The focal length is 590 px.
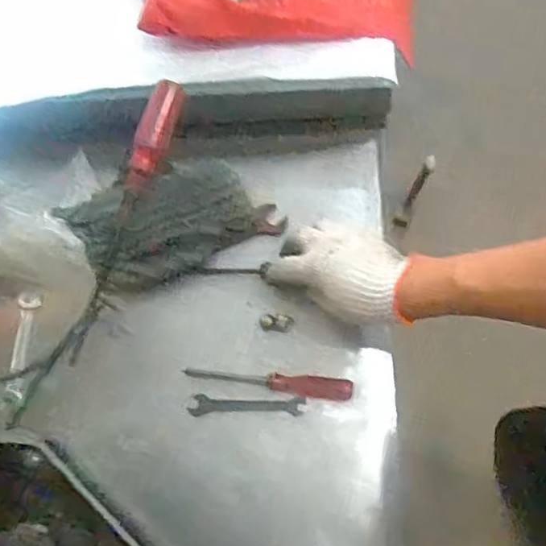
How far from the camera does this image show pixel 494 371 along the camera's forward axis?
33.96 inches

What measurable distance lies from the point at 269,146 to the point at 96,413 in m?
0.335

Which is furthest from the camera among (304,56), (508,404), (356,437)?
(508,404)

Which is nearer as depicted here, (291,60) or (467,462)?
(291,60)

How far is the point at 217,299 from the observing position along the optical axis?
25.23 inches

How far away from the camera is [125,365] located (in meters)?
0.635

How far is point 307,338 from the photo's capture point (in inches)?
24.14

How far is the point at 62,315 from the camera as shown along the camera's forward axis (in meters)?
0.636

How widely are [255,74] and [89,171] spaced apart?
0.715ft

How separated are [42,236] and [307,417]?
0.323 meters

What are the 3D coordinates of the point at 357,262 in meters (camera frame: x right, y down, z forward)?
(0.076, -0.010, 0.524)

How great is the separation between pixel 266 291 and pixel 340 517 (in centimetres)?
23.5

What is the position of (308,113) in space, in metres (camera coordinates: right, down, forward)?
(0.042, -0.182, 0.675)

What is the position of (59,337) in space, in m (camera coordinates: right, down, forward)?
(-0.214, 0.065, 0.632)

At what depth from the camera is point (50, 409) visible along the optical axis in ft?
2.018

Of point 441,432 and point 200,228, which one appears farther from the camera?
point 441,432

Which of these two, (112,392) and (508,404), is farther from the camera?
(508,404)

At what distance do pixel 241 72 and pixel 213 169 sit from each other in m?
0.109

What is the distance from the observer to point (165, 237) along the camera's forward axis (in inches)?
25.14

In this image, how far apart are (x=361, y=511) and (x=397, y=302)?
0.709ft

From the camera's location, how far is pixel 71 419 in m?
0.613

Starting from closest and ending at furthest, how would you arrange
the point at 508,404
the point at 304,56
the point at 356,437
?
the point at 356,437 → the point at 304,56 → the point at 508,404

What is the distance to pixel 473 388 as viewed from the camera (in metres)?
0.877
